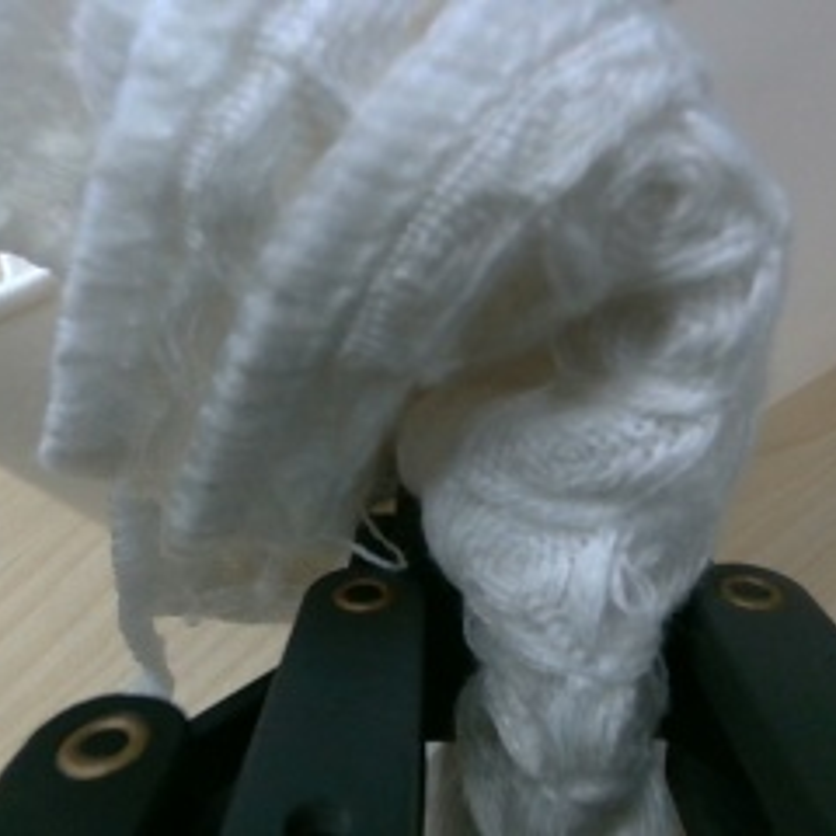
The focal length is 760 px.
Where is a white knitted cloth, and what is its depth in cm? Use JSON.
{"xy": [409, 262], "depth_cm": 5.9}
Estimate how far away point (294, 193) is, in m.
0.06
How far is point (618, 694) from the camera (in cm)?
6.9
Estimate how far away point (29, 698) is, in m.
0.21
